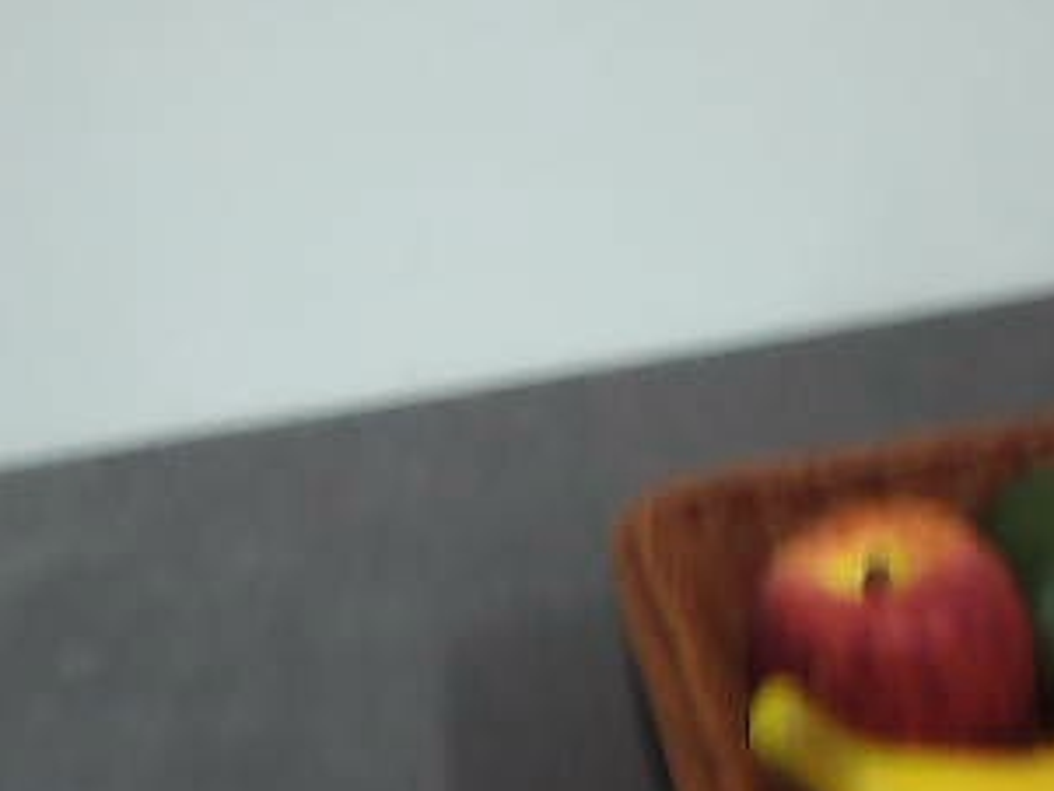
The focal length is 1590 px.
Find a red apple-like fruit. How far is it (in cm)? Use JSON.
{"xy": [887, 610], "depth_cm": 37.1}
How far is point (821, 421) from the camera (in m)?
0.656
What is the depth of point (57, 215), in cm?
70.6
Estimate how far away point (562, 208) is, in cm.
71.6
